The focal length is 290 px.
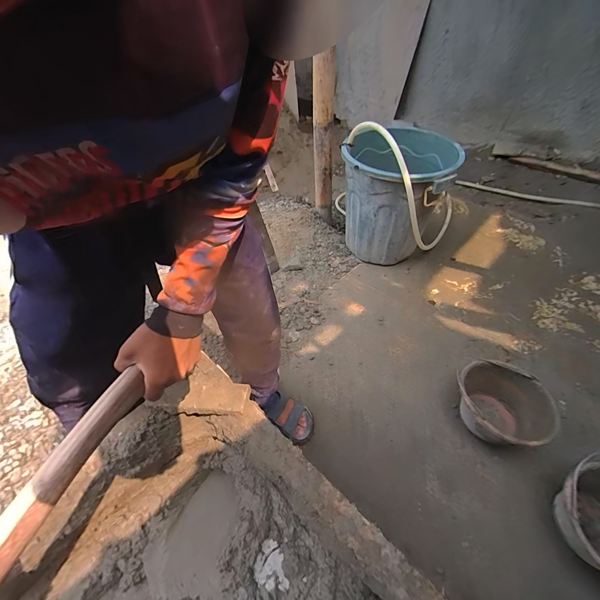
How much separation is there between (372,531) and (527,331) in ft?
3.624

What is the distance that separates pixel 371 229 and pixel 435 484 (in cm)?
96.6

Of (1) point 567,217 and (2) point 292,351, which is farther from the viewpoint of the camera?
(1) point 567,217

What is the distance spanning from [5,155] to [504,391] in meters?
1.216

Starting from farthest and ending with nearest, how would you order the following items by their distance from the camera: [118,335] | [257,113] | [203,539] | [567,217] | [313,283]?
[567,217] > [313,283] > [203,539] > [118,335] > [257,113]

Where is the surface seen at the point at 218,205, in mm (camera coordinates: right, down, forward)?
(-101, -117, 354)

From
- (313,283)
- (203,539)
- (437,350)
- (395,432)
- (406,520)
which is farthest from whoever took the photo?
(313,283)

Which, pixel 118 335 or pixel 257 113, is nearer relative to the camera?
pixel 257 113

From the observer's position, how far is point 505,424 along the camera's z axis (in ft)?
3.020

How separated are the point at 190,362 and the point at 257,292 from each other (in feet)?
0.801

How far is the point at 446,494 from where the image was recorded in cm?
82.6

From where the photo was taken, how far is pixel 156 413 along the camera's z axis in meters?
0.650

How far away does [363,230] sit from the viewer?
4.294ft

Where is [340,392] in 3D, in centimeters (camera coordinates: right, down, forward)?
(14.8, 33.5, 103.3)

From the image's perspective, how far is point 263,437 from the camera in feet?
2.002

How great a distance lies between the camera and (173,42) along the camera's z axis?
0.168m

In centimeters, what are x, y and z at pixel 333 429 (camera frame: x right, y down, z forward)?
(11.6, 44.6, 98.2)

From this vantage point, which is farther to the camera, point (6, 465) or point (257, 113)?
point (6, 465)

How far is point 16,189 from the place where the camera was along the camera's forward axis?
0.669 ft

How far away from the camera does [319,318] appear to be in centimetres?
123.3

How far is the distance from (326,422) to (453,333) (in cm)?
62.7

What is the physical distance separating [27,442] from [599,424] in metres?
1.840

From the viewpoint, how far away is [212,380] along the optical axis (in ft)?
2.230
